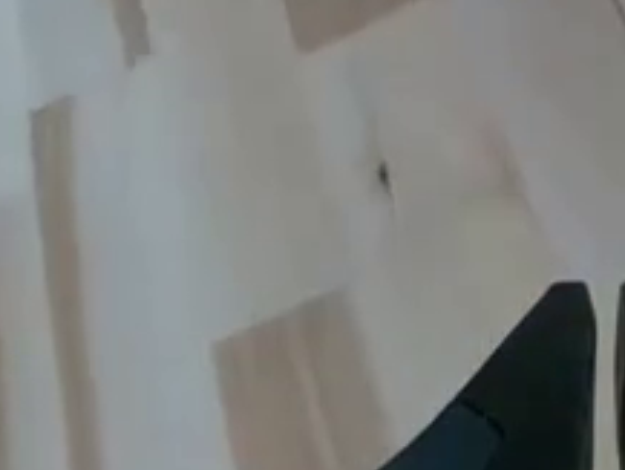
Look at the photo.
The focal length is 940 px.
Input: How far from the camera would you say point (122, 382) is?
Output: 0.259 metres.
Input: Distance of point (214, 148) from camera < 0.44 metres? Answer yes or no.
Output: Yes.
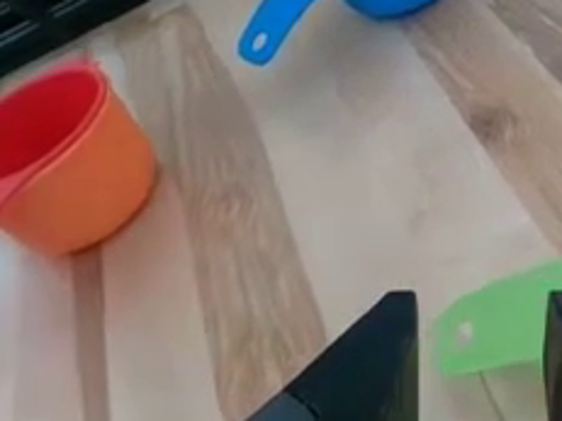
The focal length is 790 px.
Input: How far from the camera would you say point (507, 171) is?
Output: 0.306 metres.
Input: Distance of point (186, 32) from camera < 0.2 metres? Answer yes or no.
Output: No.
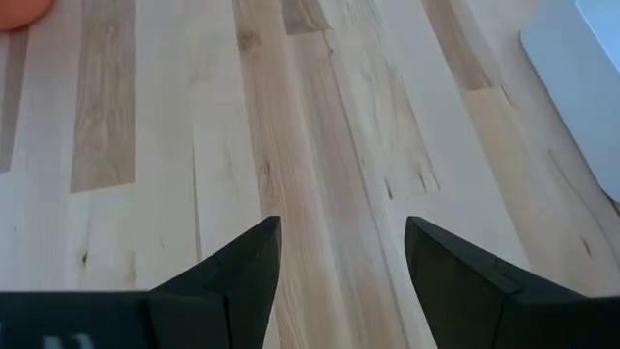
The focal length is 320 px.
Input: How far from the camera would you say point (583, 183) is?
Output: 0.235 metres.
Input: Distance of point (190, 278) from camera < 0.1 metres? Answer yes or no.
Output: Yes.
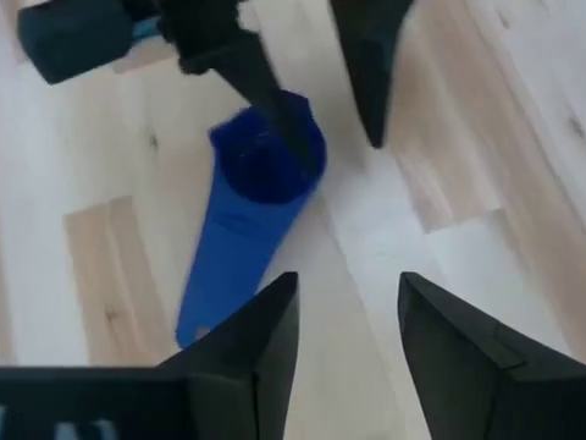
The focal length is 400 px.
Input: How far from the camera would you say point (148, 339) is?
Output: 0.195 metres.
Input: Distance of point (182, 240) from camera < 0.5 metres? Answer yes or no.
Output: Yes.
